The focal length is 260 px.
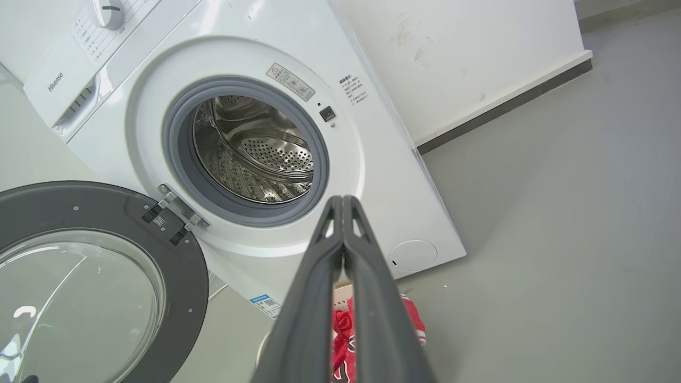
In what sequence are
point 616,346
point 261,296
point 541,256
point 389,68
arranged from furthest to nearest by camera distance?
point 389,68 > point 261,296 > point 541,256 > point 616,346

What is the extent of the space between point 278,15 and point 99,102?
0.374 metres

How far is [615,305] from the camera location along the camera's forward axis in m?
0.412

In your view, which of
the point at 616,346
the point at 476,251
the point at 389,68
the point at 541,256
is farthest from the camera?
the point at 389,68

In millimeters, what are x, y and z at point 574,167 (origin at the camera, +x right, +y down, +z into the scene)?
(611, -54, 656)

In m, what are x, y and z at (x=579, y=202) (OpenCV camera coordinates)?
(0.556, 0.032, 0.582)

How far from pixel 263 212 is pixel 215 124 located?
0.441 m

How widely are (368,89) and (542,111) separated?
0.818 metres

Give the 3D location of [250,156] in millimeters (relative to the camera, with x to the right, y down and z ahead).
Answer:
(-319, -118, 943)

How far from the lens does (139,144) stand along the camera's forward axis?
52.9 centimetres

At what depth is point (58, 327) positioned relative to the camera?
16.60 inches

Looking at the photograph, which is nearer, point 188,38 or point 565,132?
point 188,38

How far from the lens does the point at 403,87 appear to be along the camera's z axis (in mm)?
976

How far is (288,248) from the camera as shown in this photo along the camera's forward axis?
2.116ft

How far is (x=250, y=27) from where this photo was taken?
1.256ft

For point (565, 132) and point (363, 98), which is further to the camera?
point (565, 132)

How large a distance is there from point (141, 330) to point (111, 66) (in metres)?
0.494

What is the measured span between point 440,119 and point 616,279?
743 millimetres

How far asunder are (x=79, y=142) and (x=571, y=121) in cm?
127.0

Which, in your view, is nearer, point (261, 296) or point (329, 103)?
point (329, 103)

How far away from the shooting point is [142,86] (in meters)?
0.456

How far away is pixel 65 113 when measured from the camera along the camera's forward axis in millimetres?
473

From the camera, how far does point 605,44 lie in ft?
3.092
